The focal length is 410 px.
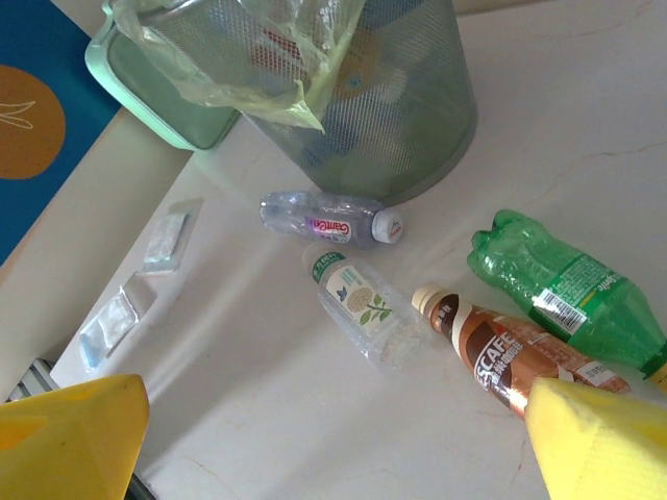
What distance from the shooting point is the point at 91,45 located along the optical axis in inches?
23.72

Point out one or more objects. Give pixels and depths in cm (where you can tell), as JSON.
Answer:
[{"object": "brown coffee bottle", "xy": [511, 354], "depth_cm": 27.0}, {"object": "green bottle", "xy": [563, 286], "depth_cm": 27.4}, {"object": "purple-labelled clear bottle", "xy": [331, 218]}, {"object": "green-capped clear bottle", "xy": [365, 308]}]

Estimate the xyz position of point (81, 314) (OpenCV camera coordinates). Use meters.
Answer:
(-0.447, 0.115, 0.728)

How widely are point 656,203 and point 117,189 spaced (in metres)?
0.767

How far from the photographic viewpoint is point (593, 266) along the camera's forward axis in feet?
0.905

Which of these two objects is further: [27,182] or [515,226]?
[27,182]

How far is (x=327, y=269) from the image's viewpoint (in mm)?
404

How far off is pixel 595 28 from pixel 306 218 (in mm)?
377

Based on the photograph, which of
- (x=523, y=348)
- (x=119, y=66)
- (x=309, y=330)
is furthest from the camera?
(x=119, y=66)

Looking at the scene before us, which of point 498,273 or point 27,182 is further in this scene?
point 27,182

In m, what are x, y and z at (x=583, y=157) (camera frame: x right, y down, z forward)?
(0.232, -0.085, 0.375)

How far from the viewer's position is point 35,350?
685mm

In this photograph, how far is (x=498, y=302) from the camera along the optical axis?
349 millimetres

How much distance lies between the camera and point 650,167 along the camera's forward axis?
0.341m

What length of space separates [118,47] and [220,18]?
39.7cm

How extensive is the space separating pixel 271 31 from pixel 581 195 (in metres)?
0.292

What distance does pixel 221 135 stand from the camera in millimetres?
725

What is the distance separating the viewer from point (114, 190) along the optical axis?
0.729 m
